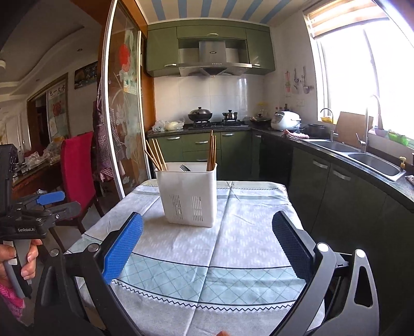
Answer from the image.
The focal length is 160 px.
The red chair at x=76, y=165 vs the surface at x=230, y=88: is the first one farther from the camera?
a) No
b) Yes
a) No
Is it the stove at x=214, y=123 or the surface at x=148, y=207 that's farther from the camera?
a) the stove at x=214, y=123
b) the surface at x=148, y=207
a) the stove at x=214, y=123
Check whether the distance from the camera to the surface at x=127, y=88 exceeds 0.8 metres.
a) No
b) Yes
b) Yes
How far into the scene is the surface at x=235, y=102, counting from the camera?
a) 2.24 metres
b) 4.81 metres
a) 2.24 metres
